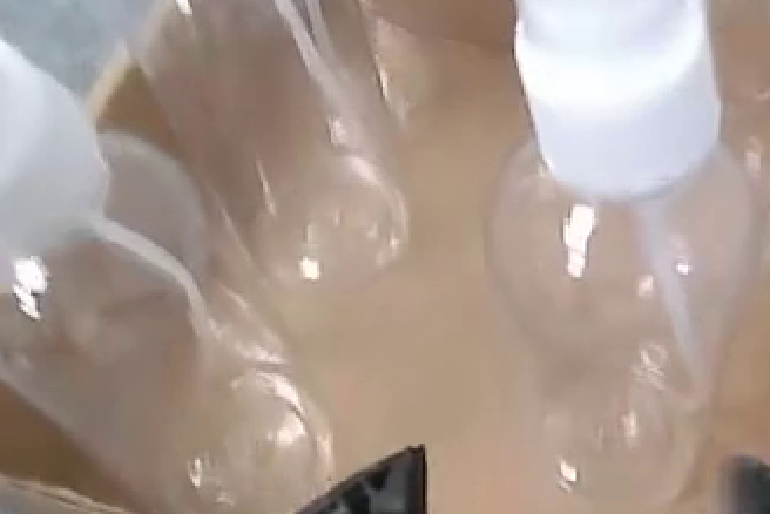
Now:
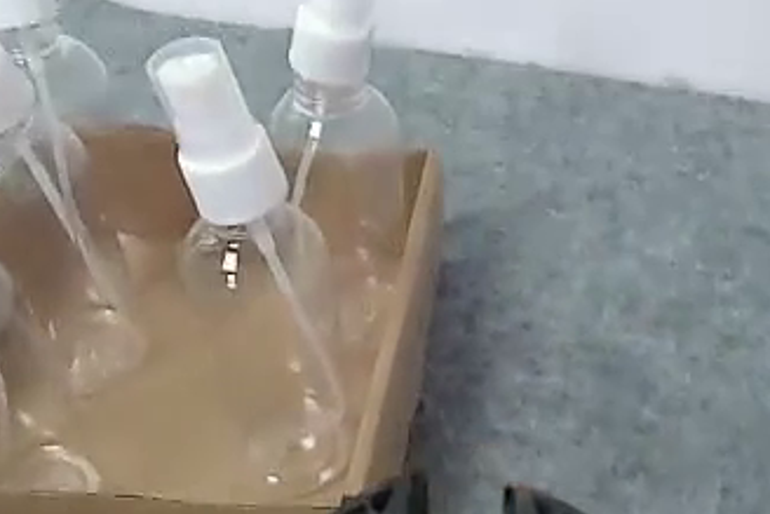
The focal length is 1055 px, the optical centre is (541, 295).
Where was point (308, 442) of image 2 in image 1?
[629, 424]
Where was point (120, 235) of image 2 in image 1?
[382, 33]
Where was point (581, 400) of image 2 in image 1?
out of view
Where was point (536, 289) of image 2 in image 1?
out of view
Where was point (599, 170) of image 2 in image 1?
out of view
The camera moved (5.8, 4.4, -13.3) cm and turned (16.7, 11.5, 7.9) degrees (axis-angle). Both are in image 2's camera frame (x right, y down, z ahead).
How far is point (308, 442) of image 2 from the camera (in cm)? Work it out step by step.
Match in image 1: (629, 424)
Lens distortion: small
Corrected for the turn = (629, 424) rotated by (-16.7, -11.5, -7.9) degrees = (455, 758)
Parallax in y = 758 − 442 = 316 px
Pixels from centre = 758 − 295 = 463 px
Depth = (focal length × move down − pixels from centre × move ahead) / parallax = (1055 × 4.4 − 463 × (-13.3)) / 316 = (4642 − (-6157.9)) / 316 = 10799.9 / 316 = 34.2 cm
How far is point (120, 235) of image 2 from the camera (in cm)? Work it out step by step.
Match in image 1: (382, 33)
Lens distortion: small
Corrected for the turn = (382, 33) rotated by (-16.7, -11.5, -7.9) degrees = (147, 380)
Parallax in y = 380 − 235 = 145 px
Pixels from centre = 380 − 295 = 85 px
Depth = (focal length × move down − pixels from centre × move ahead) / parallax = (1055 × 4.4 − 85 × (-13.3)) / 145 = (4642 − (-1130.5)) / 145 = 5772.5 / 145 = 39.8 cm
